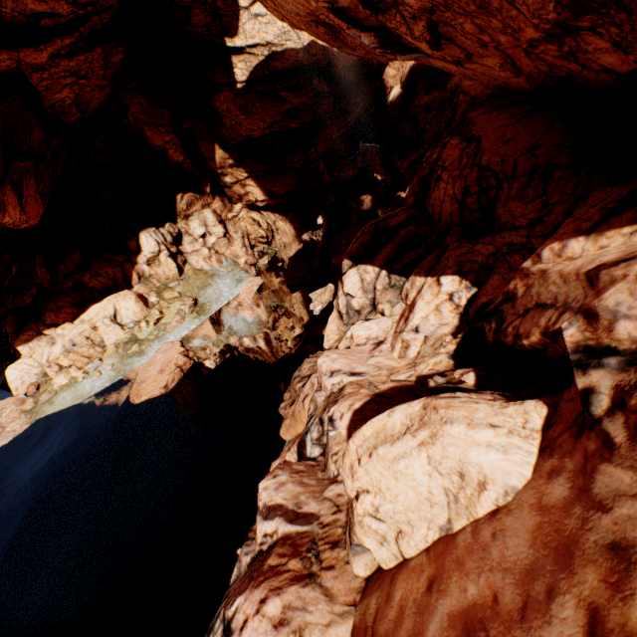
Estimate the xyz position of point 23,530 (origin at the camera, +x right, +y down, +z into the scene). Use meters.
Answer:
(-13.57, 9.73, 14.65)

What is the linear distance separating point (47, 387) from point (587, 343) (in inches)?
1185

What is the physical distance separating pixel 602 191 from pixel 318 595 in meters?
7.90

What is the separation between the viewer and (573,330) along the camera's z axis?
402 centimetres

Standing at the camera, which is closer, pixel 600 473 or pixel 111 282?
pixel 600 473

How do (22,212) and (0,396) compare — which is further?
(0,396)

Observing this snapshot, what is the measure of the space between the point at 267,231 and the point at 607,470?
3076 centimetres

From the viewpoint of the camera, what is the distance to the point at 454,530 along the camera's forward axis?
12.2ft

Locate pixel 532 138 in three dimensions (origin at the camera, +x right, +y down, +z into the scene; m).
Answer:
(6.28, -5.26, 9.33)

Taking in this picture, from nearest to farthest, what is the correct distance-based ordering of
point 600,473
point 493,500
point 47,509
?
1. point 600,473
2. point 493,500
3. point 47,509

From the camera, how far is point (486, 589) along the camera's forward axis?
288cm

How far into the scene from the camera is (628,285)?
143 inches

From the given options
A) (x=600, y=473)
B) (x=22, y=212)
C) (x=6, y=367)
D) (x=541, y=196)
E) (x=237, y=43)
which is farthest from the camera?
(x=6, y=367)

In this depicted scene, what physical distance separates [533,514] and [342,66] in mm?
35956

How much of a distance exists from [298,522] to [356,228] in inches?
1096

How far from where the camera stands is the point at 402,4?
28.6 feet

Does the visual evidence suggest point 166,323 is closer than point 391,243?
No

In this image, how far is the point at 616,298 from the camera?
12.1 ft

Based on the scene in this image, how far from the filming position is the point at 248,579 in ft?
16.7

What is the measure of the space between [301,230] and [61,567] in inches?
1163

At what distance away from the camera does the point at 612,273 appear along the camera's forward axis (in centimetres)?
390

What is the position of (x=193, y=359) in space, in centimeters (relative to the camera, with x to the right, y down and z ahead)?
(-840, 278, 2141)

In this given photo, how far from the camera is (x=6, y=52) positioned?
15680 millimetres
